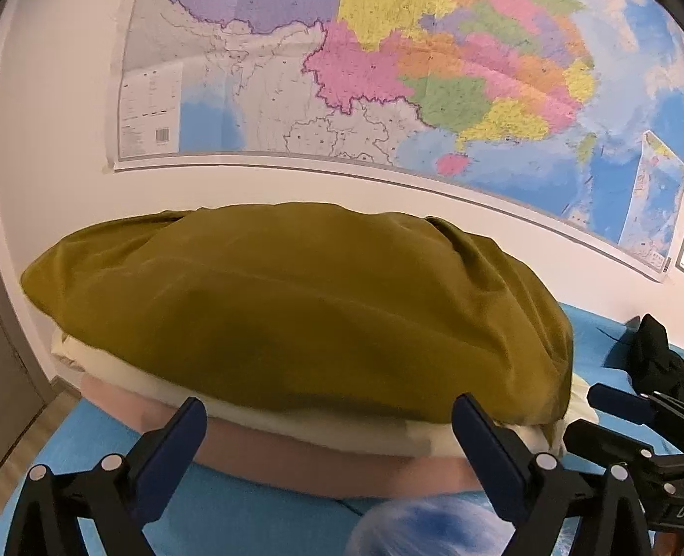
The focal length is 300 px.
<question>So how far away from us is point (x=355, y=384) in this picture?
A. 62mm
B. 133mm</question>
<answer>B</answer>
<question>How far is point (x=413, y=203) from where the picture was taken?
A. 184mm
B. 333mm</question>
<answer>B</answer>
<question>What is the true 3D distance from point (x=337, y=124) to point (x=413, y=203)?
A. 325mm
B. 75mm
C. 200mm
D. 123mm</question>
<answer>D</answer>
